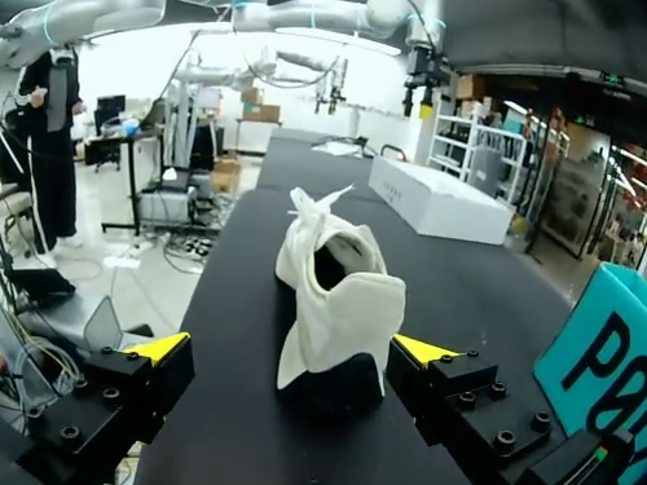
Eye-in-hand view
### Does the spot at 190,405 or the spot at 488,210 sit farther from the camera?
The spot at 488,210 is the more distant one.

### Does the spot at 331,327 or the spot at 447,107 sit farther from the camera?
The spot at 447,107 is the more distant one.

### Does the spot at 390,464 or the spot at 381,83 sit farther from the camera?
The spot at 381,83 is the more distant one.

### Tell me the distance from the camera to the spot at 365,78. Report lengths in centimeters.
402.5 cm from the camera.

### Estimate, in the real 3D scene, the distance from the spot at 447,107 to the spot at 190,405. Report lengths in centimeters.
Somewhere around 559.9 cm.

